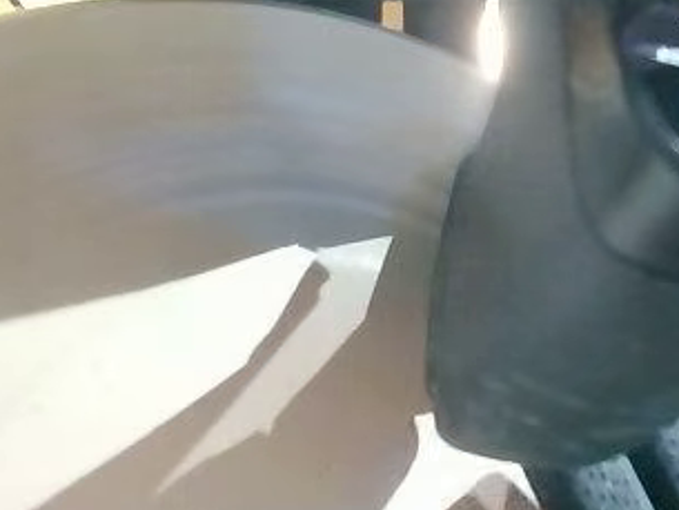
closer: the surface at 335,399 or the surface at 504,154 ... the surface at 504,154
depth to the surface at 257,270 ... 126 millimetres
the surface at 50,241 z distance from camera ... 113 millimetres
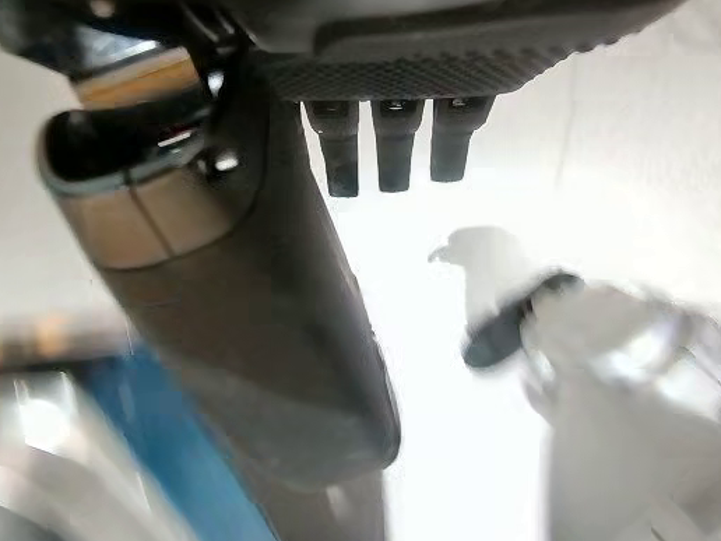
closer: the surface at 614,101 or the surface at 302,67 ... the surface at 302,67
depth to the surface at 287,478 ... 93 millimetres
the surface at 359,340 z distance from camera ... 78 millimetres
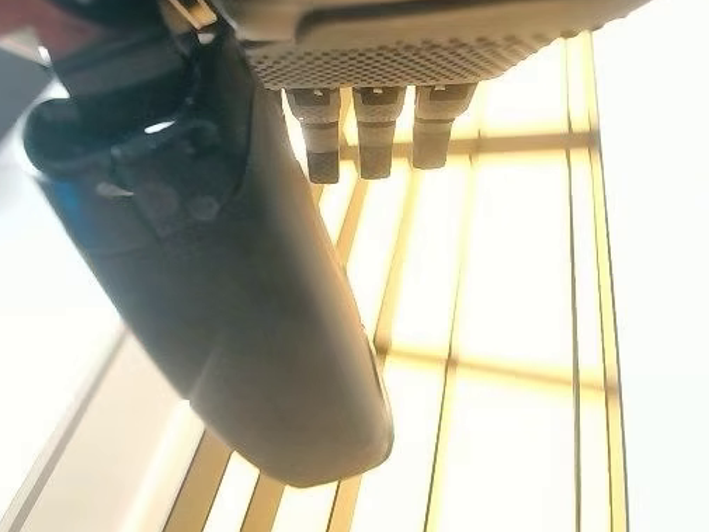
closer: the surface at 284,404 or the surface at 63,209 ... the surface at 63,209
depth to the surface at 296,263 ... 64 millimetres
the surface at 271,83 z distance from camera ... 86 millimetres
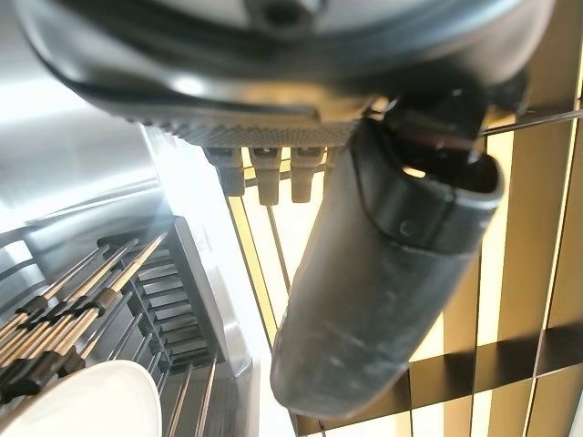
closer: the surface at 259,409 or the surface at 56,367 ... the surface at 56,367
depth to the surface at 341,159 ... 62 millimetres
the surface at 250,28 z distance from camera ... 49 millimetres
